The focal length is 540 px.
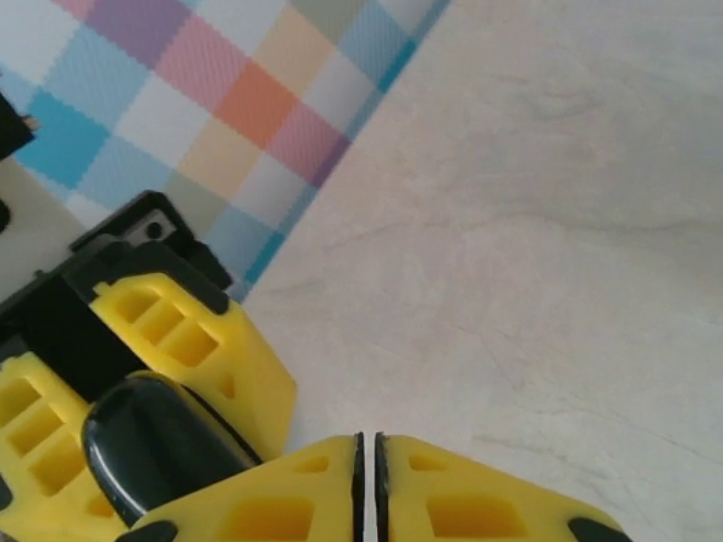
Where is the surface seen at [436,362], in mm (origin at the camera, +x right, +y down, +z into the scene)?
(67, 82, 481)

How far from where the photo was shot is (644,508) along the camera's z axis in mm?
327

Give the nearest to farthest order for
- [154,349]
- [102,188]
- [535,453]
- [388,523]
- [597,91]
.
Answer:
[388,523], [154,349], [535,453], [597,91], [102,188]

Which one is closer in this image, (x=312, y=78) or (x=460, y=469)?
(x=460, y=469)

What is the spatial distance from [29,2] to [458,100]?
1.566 ft

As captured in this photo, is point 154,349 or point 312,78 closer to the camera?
point 154,349

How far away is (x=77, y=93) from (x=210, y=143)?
0.539 ft

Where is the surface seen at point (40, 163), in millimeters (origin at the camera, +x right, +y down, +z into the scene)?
(-376, -125, 623)

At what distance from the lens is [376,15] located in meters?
0.752

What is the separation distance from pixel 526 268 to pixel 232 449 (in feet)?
1.290

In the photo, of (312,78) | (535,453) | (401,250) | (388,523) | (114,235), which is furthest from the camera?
(312,78)

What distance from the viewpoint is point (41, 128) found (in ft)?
2.003

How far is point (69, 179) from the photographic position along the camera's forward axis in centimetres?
64.5

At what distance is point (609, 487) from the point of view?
0.344 metres

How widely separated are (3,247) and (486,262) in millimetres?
402

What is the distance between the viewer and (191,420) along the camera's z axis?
10.3 centimetres

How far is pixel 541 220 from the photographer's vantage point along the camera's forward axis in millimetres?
469

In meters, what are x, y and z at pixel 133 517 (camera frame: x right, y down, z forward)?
(-0.040, 0.043, 0.095)

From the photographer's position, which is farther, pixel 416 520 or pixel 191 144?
pixel 191 144

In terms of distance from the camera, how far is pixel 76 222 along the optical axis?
0.170 metres

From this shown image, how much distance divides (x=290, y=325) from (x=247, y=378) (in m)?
0.537

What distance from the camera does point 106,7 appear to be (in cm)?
59.3

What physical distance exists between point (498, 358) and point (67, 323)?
35.0 centimetres
